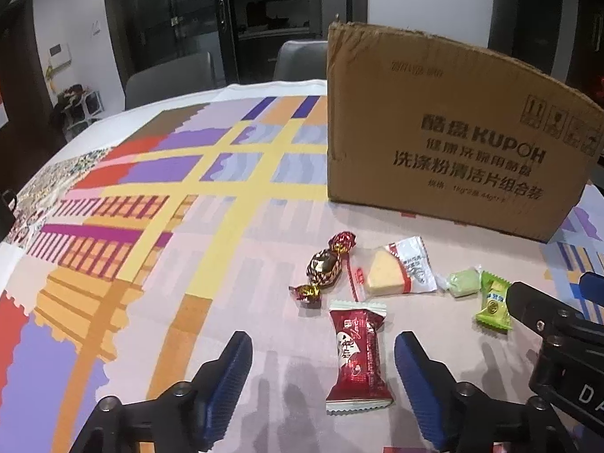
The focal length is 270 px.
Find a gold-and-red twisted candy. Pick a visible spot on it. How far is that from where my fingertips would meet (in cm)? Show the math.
Where the fingertips would meet: at (322, 337), depth ≈ 13.1 cm
Gold-and-red twisted candy: at (325, 265), depth ≈ 17.6 cm
Forward = object depth - fingertip depth = 17.6 - 13.1 = 4.5 cm
Right of the fingertips ≈ 0.2 cm
Down from the fingertips ≈ -3.5 cm
Total distance = √(forward² + right² + down²) = √(4.5² + 0.2² + (-3.5)²) = 5.7 cm
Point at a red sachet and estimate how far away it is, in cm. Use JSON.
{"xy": [359, 389], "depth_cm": 12.9}
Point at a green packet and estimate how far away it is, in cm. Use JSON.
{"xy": [494, 315], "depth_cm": 15.6}
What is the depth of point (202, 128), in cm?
38.1
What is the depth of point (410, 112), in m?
0.156
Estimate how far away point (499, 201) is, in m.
0.190
